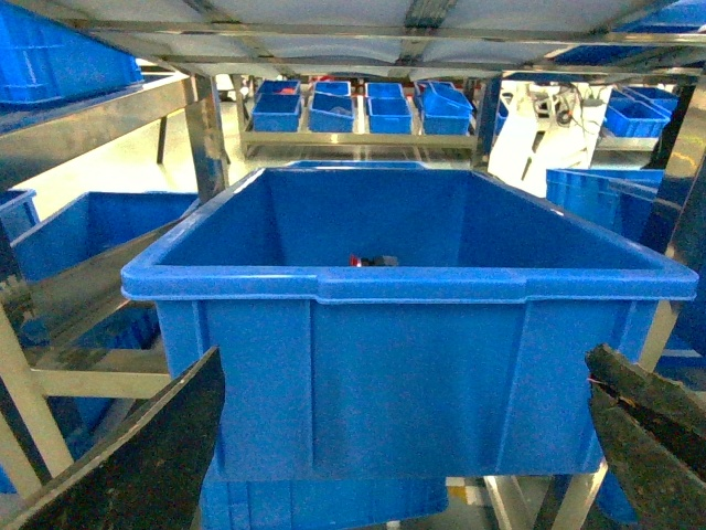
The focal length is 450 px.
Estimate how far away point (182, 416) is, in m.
0.082
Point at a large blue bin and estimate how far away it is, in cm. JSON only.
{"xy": [437, 364], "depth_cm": 29.1}
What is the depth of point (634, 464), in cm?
8.6
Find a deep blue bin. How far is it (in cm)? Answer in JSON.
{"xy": [50, 65], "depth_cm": 67.0}
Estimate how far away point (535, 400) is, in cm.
31.1
